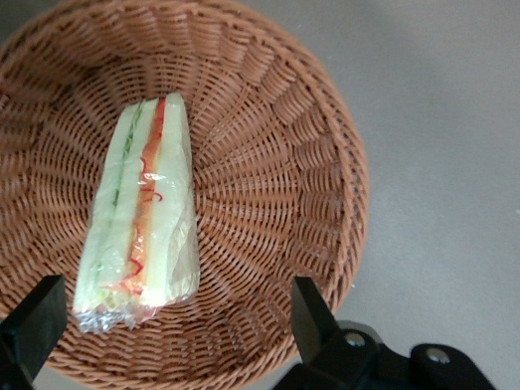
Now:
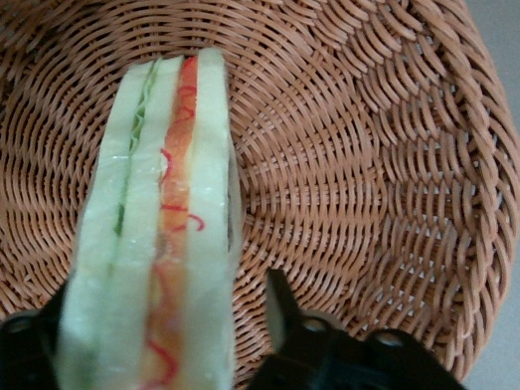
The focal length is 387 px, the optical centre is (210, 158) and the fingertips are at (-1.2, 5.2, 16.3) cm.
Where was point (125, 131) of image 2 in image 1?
[121, 148]
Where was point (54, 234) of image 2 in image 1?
[77, 225]
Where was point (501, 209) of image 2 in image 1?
[357, 182]
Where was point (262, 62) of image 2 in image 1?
[208, 98]
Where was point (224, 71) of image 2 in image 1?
[182, 107]
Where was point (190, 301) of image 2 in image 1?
[153, 236]
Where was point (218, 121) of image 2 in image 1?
[174, 139]
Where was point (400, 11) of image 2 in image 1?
[282, 65]
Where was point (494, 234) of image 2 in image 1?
[352, 196]
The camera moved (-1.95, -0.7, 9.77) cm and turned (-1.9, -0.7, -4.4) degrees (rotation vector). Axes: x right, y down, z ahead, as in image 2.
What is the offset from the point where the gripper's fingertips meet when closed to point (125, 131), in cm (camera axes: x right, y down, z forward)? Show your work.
In image 1: (121, 148)
Lens distortion: small
With the camera's turn undone = (121, 148) rotated by (1.9, 0.7, 4.4) degrees = (127, 129)
Disparity in x = 127 - 125 = 2 px, too small to triangulate
Depth by eye ≈ 15.3 cm
Right of the camera = (x - centre x) × depth / focal length = (125 - 210) × 15.3 / 387 = -3.4 cm
Down from the camera = (y - centre y) × depth / focal length = (131 - 158) × 15.3 / 387 = -1.1 cm
From the fingertips = (right, down, depth) - fingertips = (-3.4, -1.1, 15.3) - (-1.2, 5.2, 16.3) = (-2.2, -6.3, -1.0) cm
Between the fingers? no
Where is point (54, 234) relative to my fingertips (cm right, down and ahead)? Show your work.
In image 1: (77, 225)
Lens distortion: small
With the camera's turn undone = (77, 225) rotated by (1.9, 0.7, 4.4) degrees = (79, 202)
Disparity in y = 202 - 234 = -32 px
Pixels from centre = 202 - 158 = 44 px
Depth = (focal length × move down - pixels from centre × move ahead) / disparity = (387 × (-0.7) - 44 × 9.77) / (-32) = (-270.9 - 429.88) / (-32) = -700.78 / (-32) = 21.9 cm
Right of the camera = (x - centre x) × depth / focal length = (54 - 210) × 21.9 / 387 = -8.8 cm
Down from the camera = (y - centre y) × depth / focal length = (234 - 158) × 21.9 / 387 = 4.3 cm
From the fingertips = (right, down, depth) - fingertips = (-8.8, 4.3, 21.9) - (-1.2, 5.2, 16.3) = (-7.6, -0.9, 5.6) cm
Between the fingers? no
